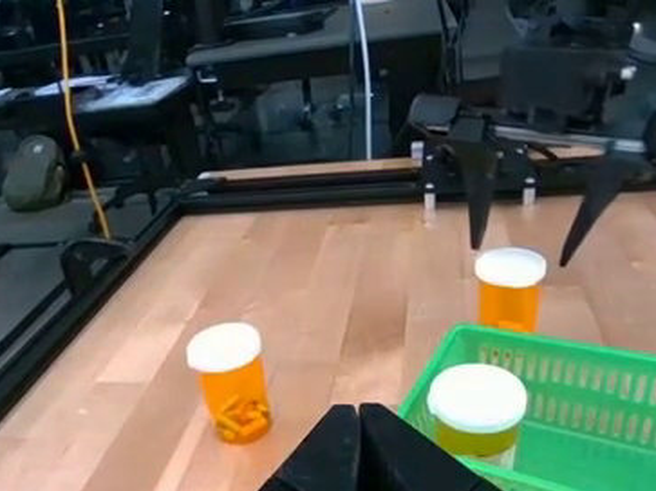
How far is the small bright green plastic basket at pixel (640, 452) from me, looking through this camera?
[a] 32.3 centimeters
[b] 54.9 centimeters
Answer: [a] 32.3 centimeters
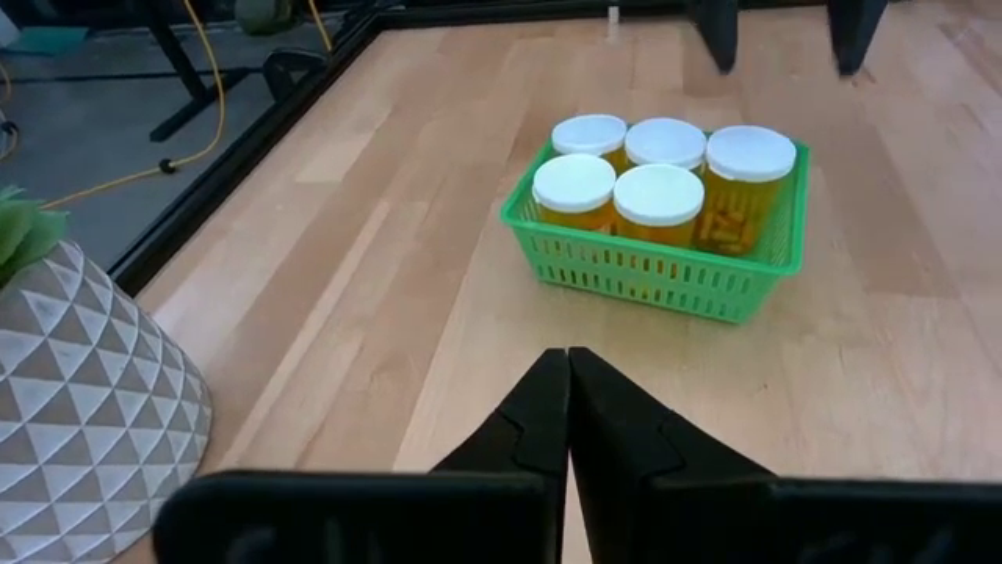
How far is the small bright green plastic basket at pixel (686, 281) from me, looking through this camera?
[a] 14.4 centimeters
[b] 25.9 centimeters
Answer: [b] 25.9 centimeters
